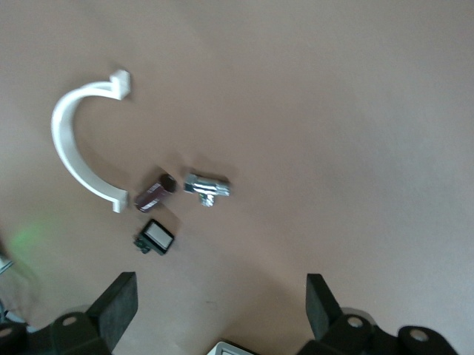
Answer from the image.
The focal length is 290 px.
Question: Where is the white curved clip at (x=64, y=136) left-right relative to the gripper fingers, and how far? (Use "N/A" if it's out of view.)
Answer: 0.220 m left

